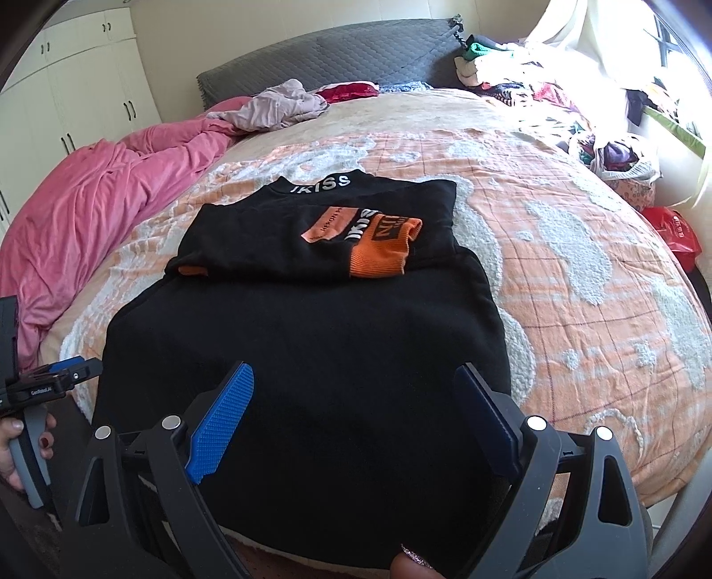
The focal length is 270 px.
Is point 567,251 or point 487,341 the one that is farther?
point 567,251

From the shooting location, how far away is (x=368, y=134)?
639mm

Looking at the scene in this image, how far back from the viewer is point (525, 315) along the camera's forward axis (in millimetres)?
191

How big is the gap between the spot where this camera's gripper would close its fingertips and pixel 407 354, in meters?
0.061

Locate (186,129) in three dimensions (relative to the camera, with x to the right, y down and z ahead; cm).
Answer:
(-71.8, -69.4, 85.1)

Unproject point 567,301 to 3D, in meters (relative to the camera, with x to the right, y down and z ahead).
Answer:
(0.190, 0.009, 0.189)

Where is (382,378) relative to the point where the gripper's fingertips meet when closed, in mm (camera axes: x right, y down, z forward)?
(17, 20, 43)

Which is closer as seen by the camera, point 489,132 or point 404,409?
point 404,409

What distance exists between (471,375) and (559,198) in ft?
1.204

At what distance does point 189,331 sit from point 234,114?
3.935ft

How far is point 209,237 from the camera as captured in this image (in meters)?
0.321

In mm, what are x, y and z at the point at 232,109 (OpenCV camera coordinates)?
(-595, -893, 1021)

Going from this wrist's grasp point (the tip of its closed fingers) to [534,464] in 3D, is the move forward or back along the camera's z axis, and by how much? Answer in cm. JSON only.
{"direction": "back", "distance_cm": 8.0}

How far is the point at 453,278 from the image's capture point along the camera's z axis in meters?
0.221

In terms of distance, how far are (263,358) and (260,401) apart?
0.034 m

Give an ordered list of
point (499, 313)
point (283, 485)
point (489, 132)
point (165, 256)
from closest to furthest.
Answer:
point (283, 485) < point (499, 313) < point (165, 256) < point (489, 132)

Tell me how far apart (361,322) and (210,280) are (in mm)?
191

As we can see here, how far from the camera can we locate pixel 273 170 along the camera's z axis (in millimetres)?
529

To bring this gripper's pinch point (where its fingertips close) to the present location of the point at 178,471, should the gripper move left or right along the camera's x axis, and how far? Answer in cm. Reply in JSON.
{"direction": "left", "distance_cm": 4.6}

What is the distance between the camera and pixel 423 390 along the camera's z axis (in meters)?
0.160

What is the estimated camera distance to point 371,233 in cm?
27.5

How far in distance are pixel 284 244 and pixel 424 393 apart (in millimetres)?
206

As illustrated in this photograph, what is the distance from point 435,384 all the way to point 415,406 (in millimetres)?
19

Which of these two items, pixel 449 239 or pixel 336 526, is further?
pixel 449 239

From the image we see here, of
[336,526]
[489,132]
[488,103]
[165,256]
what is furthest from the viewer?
[488,103]

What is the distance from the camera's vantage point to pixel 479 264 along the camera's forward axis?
0.218 meters

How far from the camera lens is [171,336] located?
0.222 metres
